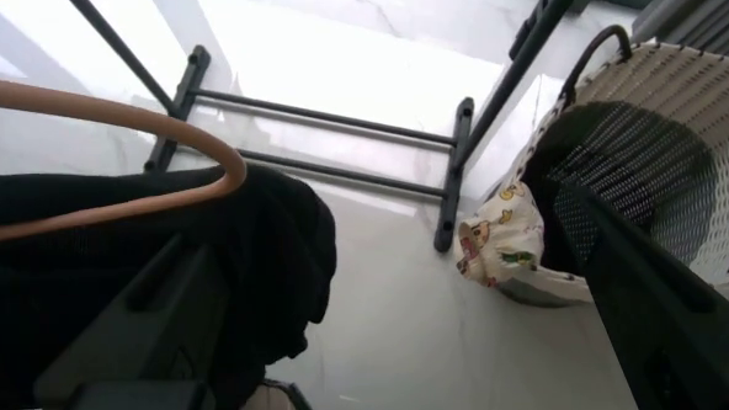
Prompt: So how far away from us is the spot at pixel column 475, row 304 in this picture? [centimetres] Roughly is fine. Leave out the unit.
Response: 90

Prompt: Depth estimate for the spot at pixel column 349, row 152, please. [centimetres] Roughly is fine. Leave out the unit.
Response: 99

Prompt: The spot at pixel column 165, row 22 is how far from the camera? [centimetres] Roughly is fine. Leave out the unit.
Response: 108

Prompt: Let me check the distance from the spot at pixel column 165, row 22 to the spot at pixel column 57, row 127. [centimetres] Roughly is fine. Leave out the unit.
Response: 39

